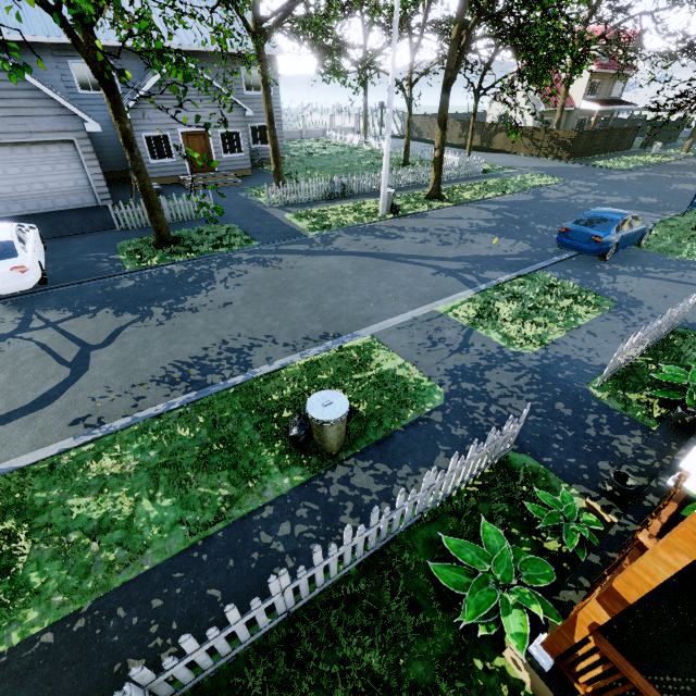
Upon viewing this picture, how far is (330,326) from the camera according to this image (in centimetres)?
900

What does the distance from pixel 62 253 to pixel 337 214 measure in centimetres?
1076

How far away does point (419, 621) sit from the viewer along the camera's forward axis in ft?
12.9

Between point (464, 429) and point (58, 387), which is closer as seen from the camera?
point (464, 429)

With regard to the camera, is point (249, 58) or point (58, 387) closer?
point (58, 387)

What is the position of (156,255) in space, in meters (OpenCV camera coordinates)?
(-6.87, -3.33, 12.45)

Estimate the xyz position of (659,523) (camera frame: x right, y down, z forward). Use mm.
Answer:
(3102, 1749, 3465)

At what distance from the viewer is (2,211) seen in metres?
13.4

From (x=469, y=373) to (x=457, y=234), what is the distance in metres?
9.28

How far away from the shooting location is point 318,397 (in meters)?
5.50

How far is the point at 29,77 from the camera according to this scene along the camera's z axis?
38.9 feet

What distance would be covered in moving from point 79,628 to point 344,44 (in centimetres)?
1690

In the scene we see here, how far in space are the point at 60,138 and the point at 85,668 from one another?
1687 centimetres

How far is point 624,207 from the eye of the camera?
60.6ft

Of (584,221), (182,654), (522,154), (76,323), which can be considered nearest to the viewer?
(182,654)

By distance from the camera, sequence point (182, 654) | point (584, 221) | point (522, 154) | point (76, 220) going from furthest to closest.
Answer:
point (522, 154), point (76, 220), point (584, 221), point (182, 654)

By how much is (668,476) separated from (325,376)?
225 inches

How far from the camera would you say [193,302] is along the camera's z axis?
388 inches

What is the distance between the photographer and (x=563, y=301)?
9.79 metres

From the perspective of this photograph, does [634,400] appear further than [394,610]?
Yes

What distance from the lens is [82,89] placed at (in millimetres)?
18375

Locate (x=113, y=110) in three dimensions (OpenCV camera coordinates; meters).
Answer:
(-6.96, -7.05, 10.33)

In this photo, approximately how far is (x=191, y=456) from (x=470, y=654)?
4.62m
